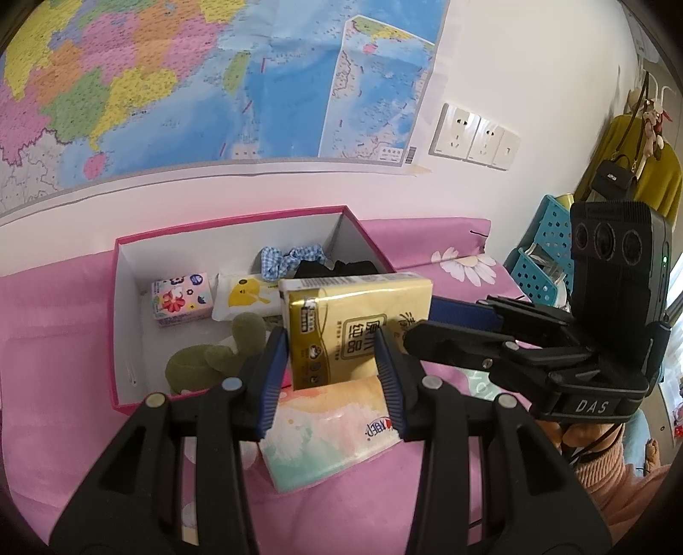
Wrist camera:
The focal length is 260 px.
The surface at <541, 165> appears at a camera distance of 48.3 cm.
In camera coordinates, the surface at <294, 265> has a depth of 29.3 cm.
The difference in camera distance, the surface at <351, 121> minus the surface at <300, 59>, is 7.5 cm.
A string stretched from the surface at <300, 59> to the surface at <541, 165> would measure 64.4 cm.
From the viewpoint of this photo, the surface at <281, 109> is 24.1 cm away.
